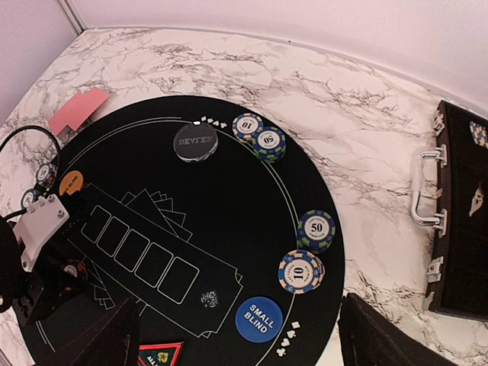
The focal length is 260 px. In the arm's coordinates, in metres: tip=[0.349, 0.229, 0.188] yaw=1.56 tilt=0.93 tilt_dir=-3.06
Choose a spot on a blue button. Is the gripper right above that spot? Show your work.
Blue button: pixel (258, 316)
Where the gripper would land: (260, 309)
Gap right in the picture ≈ -0.003 m
Gap up in the picture ≈ -0.008 m
Picture right, in the arm's axes = (cos(yaw), sin(yaw)) = (cos(1.56), sin(1.56)) = (0.011, 1.000)
Picture up, in the arm's axes = (-sin(yaw), cos(yaw)) = (-1.000, 0.011)
Move = gap right · picture right + gap up · picture up = -0.003 · (0.011, 1.000) + (-0.008) · (-1.000, 0.011) = (0.008, -0.003) m
Goal = tip + move = (0.349, 0.229) + (0.008, -0.003) = (0.357, 0.226) m
Length of the move = √(0.008² + (-0.003)²) = 0.009 m
Lined up (within 0.02 m)? 0.009 < 0.02, so yes
